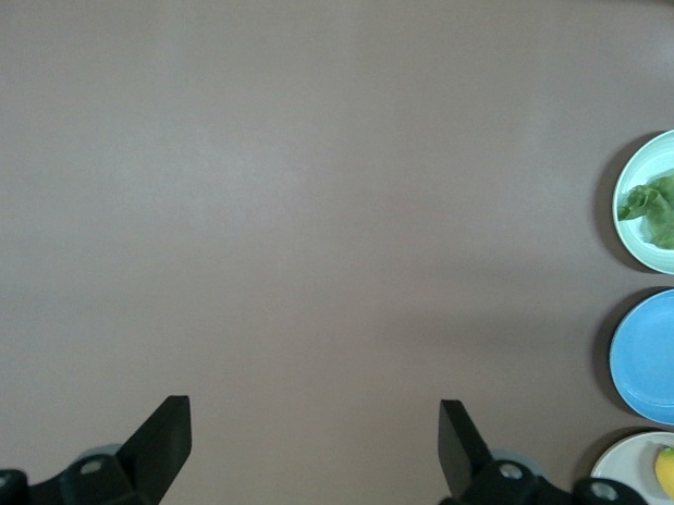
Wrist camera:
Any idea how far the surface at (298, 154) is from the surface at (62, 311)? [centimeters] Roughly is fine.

roughly 43 centimeters

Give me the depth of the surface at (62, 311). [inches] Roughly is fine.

roughly 25 inches

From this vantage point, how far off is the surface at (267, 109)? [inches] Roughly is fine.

roughly 23 inches

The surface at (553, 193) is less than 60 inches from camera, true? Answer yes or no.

yes

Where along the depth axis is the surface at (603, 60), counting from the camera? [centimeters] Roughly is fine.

roughly 57 centimeters

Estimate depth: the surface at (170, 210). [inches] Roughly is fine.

roughly 24 inches

